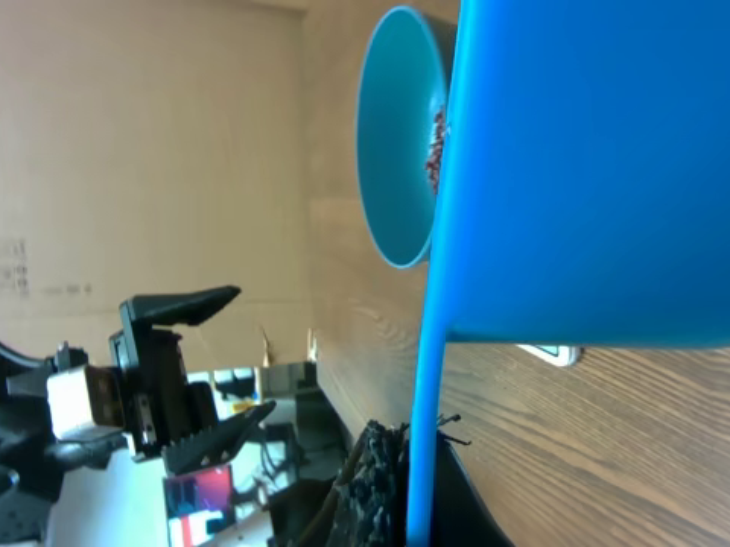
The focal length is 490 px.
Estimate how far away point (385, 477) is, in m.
0.070
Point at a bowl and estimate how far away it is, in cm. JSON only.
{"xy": [406, 70], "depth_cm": 37.0}
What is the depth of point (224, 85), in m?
0.954
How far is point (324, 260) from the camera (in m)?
1.000
